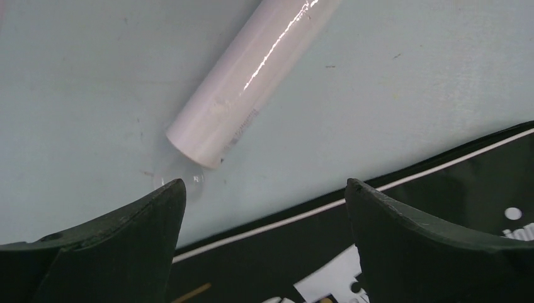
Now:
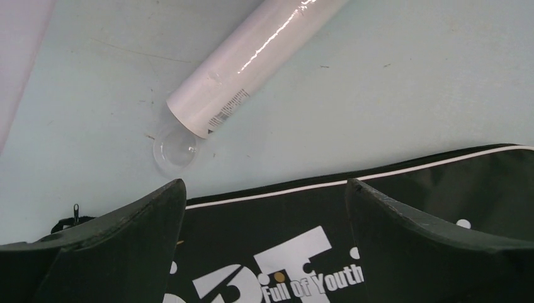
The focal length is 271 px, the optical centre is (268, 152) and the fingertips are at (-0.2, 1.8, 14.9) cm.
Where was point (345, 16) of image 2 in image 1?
[343, 10]
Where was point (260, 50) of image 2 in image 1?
[264, 62]
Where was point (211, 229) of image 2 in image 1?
[241, 265]
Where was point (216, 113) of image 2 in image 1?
[229, 141]
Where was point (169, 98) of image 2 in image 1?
[168, 131]
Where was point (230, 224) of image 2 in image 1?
[261, 255]
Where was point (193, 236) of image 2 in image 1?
[221, 276]
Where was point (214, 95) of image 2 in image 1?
[221, 120]
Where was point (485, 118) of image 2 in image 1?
[508, 97]
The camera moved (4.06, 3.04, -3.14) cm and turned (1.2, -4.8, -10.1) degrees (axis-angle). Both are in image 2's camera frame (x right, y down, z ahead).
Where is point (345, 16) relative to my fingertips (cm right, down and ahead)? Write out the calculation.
In image 1: (343, 10)
Lens distortion: small
Without the rotation = (343, 10) rotated by (-1.2, 4.8, 10.1) degrees = (391, 30)
Shift in x = 391 − 345 = 46 px
Pixels from centre = 391 − 268 = 123 px
Depth = (focal length × move right − pixels from centre × move ahead) / shift = (271 × 4.06 − 123 × (-3.14)) / 46 = (1100.26 − (-386.22)) / 46 = 1486.48 / 46 = 32.3 cm
Right of the camera ≈ 9.3 cm
Down from the camera ≈ -16.3 cm
From the fingertips = (right, down, depth) − fingertips = (9.3, -16.3, 32.3) − (-0.2, 1.8, 14.9) = (9.5, -18.1, 17.4) cm
Is that point where the fingertips would close? no
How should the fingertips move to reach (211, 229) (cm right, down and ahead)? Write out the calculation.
In image 1: (241, 265)
Lens distortion: small
Without the rotation = (241, 265) rotated by (-1.2, 4.8, 10.1) degrees = (244, 266)
Shift in y = 266 − 229 = 37 px
Pixels from centre = 266 − 152 = 114 px
Depth = (focal length × move down − pixels from centre × move ahead) / shift = (271 × 3.04 − 114 × (-3.14)) / 37 = (823.84 − (-357.96)) / 37 = 1181.8 / 37 = 31.9 cm
Right of the camera = (x − centre x) × depth / focal length = (211 − 268) × 31.9 / 271 = -6.7 cm
Down from the camera = (y − centre y) × depth / focal length = (229 − 152) × 31.9 / 271 = 9.1 cm
From the fingertips = (right, down, depth) − fingertips = (-6.7, 9.1, 31.9) − (-0.2, 1.8, 14.9) = (-6.5, 7.3, 17.0) cm
Is that point where the fingertips would close? no
